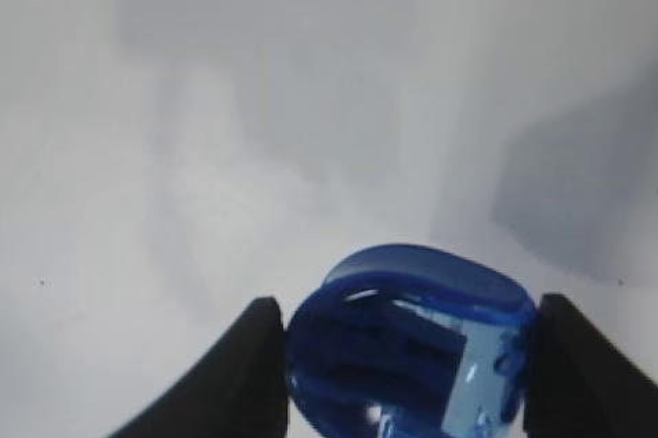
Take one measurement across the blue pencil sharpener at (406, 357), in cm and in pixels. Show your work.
Real size ~ 3.9 cm
Edges: (298, 311), (519, 406)
Size in the image = sqrt((519 - 298)**2 + (406 - 311)**2) = 241 px
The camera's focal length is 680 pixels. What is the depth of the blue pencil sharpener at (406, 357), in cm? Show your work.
Distance from the camera = focal length * real size / size in the image = 680 * 3.9 / 241 = 11.0 cm
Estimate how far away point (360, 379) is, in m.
0.11
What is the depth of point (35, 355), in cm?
19.7
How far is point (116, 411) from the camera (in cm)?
19.5
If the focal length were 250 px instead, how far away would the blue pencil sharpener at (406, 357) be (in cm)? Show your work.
Distance from the camera = focal length * real size / size in the image = 250 * 3.9 / 241 = 4.0 cm
